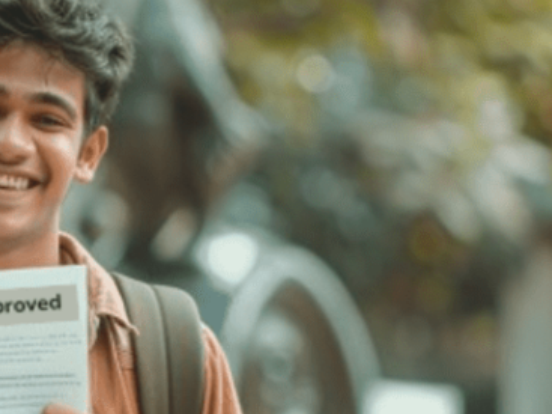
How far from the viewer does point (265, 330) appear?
10.6 metres

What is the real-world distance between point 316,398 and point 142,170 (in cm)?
137

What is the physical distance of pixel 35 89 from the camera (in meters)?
2.84

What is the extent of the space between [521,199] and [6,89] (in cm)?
2542

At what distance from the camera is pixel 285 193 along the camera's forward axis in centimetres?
2487

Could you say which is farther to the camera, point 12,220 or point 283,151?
point 283,151

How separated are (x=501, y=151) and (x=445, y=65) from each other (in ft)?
13.4

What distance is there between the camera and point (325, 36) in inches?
645

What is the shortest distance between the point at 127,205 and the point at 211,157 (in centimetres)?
38

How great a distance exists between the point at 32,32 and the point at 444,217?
64.7ft

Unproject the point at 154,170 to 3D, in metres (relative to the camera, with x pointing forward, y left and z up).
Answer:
(10.12, 0.47, 0.14)

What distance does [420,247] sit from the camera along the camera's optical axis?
28.6 metres

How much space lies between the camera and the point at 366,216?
26.8m

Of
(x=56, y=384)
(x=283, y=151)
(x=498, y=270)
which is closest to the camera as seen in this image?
(x=56, y=384)

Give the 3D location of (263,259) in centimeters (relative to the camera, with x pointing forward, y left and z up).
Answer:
(1073, 5, -22)

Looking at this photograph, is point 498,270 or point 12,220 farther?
point 498,270

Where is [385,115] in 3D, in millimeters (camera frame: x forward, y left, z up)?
(22525, -944, 789)

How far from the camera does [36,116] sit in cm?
285

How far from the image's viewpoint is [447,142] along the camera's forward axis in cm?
1981

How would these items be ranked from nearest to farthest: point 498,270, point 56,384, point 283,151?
point 56,384, point 283,151, point 498,270

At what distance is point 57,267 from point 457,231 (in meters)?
19.9

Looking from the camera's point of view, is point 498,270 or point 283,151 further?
point 498,270

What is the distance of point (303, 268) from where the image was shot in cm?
1089
